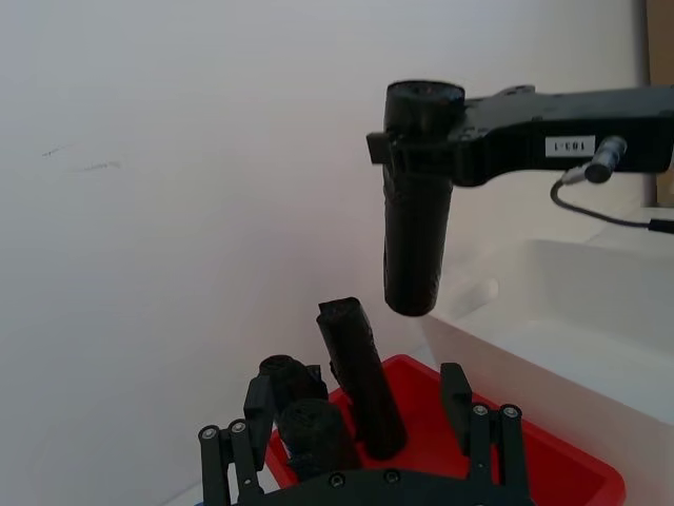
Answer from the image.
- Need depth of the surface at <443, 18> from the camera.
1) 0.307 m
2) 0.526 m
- 2) 0.526 m
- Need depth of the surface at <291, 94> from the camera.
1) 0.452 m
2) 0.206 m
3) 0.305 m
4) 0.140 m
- 1) 0.452 m
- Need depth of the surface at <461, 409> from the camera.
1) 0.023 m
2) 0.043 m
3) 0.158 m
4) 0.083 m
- 3) 0.158 m
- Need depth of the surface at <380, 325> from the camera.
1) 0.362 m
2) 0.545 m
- 2) 0.545 m
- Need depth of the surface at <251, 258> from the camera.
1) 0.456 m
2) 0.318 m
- 1) 0.456 m
